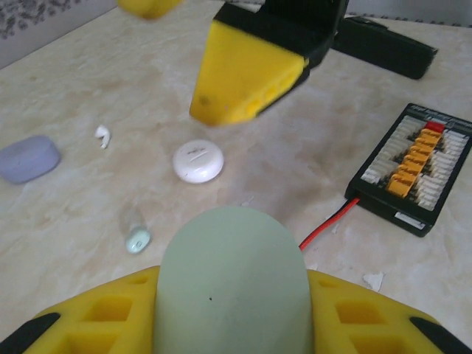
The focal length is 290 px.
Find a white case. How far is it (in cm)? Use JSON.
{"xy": [198, 160], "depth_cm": 27.3}
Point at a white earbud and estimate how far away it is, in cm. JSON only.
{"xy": [102, 135], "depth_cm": 33.4}
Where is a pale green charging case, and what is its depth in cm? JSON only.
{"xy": [229, 287], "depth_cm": 7.4}
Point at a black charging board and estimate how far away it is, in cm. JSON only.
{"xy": [413, 172], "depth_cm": 23.8}
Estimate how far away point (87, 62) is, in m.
0.47
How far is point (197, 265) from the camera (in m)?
0.08
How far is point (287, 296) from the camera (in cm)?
7.4
